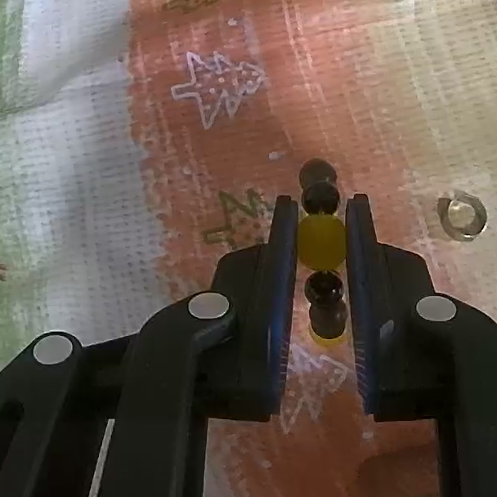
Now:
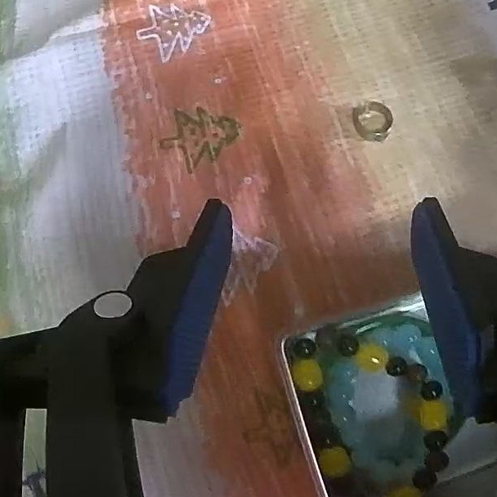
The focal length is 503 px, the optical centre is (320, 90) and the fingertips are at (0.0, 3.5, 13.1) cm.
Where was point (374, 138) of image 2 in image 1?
[463, 238]
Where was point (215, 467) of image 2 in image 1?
out of view
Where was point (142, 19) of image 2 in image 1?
[178, 70]
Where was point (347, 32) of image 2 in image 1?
[432, 99]
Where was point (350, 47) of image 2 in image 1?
[436, 119]
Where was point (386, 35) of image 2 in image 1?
[478, 105]
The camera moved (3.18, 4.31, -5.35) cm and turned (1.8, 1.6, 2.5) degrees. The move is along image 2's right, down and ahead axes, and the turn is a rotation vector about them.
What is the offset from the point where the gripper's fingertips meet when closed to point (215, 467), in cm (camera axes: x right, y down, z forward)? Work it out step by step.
Match in image 1: out of view, so can't triangulate
Estimated depth ≈ 17.2 cm
Right of the camera ≈ -4.6 cm
Down from the camera ≈ 16.6 cm
From the fingertips = (right, down, depth) - fingertips = (-4.6, 16.6, 17.2) - (0.0, 3.5, 13.1) = (-4.6, 13.1, 4.1) cm
If I closed now, would that point be between the fingertips? no
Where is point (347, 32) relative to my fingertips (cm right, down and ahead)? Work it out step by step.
Match in image 1: (432, 99)
Lens distortion: small
Corrected for the turn = (432, 99) rotated by (-1.8, -1.6, -2.5) degrees = (418, 110)
Shift in y = 110 - 32 = 78 px
Pixels from centre = 110 - 90 = 20 px
Depth = (focal length × move down - pixels from centre × move ahead) / shift = (503 × 4.31 - 20 × (-5.35)) / 78 = (2167.93 - (-107)) / 78 = 2274.93 / 78 = 29.2 cm
Right of the camera = (x - centre x) × depth / focal length = (347 - 320) × 29.2 / 503 = 1.6 cm
Down from the camera = (y - centre y) × depth / focal length = (32 - 90) × 29.2 / 503 = -3.4 cm
From the fingertips = (right, down, depth) - fingertips = (1.6, -3.4, 29.2) - (0.0, 3.5, 13.1) = (1.6, -6.9, 16.1) cm
If I closed now, would that point be between the fingertips? no
